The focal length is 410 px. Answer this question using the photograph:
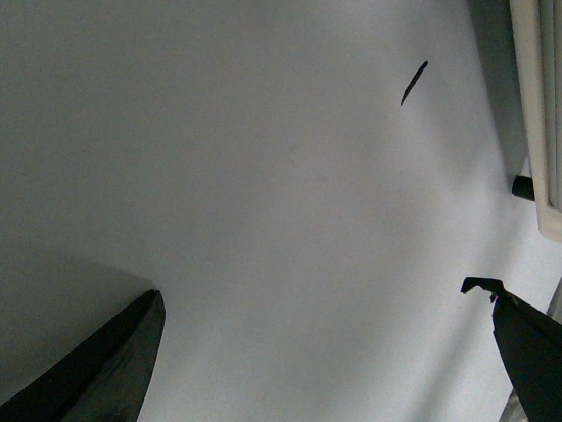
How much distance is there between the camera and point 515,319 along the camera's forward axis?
9.0 cm

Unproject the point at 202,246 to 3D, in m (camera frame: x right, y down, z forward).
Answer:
(-0.020, 0.009, 0.104)

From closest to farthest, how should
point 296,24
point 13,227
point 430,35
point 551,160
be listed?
1. point 13,227
2. point 296,24
3. point 430,35
4. point 551,160

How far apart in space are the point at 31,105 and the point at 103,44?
0.017 meters

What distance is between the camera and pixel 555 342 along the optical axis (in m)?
0.078

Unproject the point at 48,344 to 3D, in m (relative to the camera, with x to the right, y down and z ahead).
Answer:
(-0.048, 0.028, 0.084)

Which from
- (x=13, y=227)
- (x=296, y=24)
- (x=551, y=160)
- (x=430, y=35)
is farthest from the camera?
(x=551, y=160)

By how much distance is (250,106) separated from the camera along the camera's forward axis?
101 millimetres

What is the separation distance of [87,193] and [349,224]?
9.2cm

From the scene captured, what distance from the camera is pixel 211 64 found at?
0.294 ft

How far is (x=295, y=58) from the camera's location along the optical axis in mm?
105

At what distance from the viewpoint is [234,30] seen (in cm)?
9.0

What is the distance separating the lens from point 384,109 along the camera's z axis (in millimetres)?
140

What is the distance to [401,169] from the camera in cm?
16.1

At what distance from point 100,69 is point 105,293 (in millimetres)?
47

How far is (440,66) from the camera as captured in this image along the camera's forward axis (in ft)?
0.512

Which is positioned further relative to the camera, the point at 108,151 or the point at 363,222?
the point at 363,222

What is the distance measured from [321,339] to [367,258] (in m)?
0.037

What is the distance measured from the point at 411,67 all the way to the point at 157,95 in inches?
3.77

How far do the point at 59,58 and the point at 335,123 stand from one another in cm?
7.7

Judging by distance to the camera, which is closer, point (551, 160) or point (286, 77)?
point (286, 77)

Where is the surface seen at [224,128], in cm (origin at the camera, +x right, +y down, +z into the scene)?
(-1.4, -2.0, 9.7)

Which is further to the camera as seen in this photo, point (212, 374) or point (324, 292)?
point (324, 292)
